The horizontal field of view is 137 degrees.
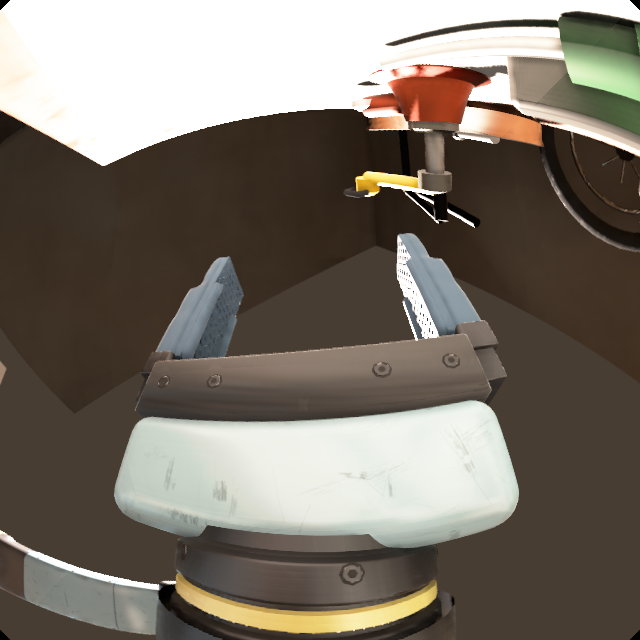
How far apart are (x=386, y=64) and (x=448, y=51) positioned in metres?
0.045

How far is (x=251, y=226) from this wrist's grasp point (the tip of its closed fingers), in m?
2.236

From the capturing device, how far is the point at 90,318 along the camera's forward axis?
5.181 feet

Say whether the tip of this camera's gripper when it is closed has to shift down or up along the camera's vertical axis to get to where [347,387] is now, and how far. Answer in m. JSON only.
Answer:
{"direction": "down", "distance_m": 0.047}

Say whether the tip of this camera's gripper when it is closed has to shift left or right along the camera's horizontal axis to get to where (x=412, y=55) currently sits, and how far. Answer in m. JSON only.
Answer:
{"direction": "right", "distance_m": 0.052}

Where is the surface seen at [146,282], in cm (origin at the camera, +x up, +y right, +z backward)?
(29.6, -136.8, -179.7)

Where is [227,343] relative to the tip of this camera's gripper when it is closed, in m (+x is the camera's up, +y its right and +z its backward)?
(-0.043, -0.043, 0.023)

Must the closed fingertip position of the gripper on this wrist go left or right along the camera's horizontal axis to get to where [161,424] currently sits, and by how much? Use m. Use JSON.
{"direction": "left", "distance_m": 0.038}

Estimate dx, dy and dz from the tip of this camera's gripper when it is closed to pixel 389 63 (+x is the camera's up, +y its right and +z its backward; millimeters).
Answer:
(116, 43, 50)

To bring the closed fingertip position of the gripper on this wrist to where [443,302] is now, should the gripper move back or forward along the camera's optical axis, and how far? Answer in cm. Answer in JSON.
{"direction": "back", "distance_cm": 5.9}

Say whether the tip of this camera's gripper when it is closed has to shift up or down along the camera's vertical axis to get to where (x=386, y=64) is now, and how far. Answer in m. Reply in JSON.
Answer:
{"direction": "up", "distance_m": 0.117}

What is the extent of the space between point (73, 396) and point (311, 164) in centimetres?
310.9

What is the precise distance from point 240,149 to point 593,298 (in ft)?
10.019

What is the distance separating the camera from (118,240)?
1514mm

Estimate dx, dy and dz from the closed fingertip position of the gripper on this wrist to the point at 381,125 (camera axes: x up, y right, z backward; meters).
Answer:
(0.358, 0.126, -0.279)

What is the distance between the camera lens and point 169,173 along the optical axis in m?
1.534

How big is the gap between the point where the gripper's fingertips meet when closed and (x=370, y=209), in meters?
3.090

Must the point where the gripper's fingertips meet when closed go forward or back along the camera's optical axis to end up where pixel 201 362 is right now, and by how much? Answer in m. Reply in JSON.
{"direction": "back", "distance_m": 0.078}

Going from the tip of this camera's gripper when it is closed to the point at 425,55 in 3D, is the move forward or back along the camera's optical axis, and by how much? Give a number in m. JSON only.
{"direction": "back", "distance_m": 0.070}

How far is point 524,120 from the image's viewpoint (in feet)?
0.935
